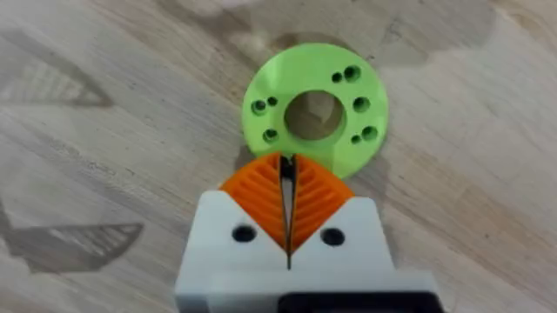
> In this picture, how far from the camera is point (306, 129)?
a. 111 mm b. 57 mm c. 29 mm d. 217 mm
d
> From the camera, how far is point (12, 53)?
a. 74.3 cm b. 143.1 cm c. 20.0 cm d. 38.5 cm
c
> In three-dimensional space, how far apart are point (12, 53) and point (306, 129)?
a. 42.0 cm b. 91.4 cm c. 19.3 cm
c
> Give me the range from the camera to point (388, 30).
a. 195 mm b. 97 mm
a
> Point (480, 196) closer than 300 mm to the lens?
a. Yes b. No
a
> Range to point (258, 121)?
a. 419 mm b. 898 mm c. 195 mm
c
